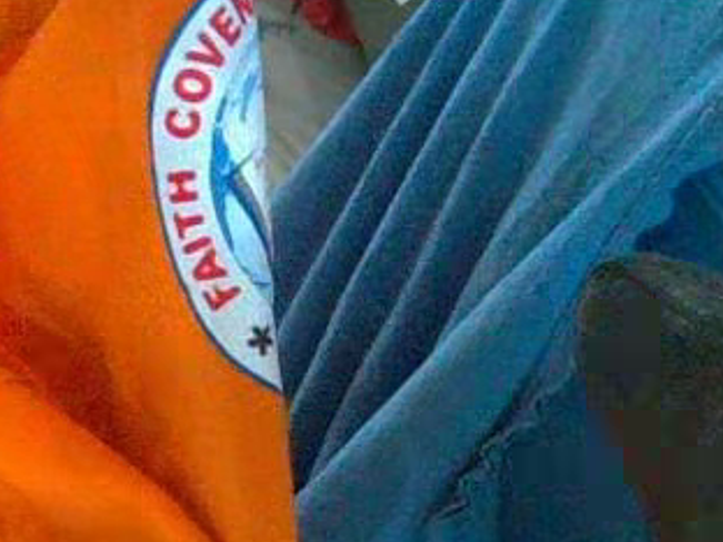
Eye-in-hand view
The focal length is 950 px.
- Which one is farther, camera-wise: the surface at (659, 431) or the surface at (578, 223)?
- the surface at (578, 223)
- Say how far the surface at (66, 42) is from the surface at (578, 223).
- 19.7 cm
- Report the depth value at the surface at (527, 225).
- 33.9 cm
